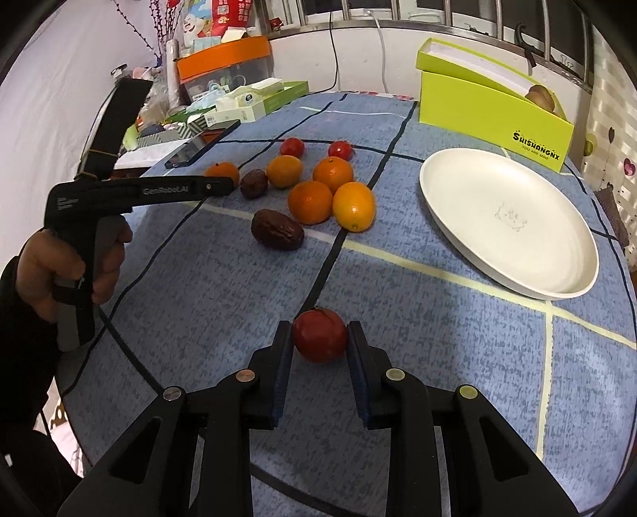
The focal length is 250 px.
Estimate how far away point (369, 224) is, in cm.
17.0
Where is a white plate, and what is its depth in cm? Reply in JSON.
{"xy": [503, 216], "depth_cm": 17.0}
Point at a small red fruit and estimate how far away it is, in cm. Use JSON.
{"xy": [341, 148], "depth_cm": 24.3}
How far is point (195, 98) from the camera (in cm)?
61.3
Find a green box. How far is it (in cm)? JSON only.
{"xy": [469, 103], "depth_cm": 25.4}
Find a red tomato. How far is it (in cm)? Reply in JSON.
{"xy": [319, 333], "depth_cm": 10.6}
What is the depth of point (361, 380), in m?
0.078
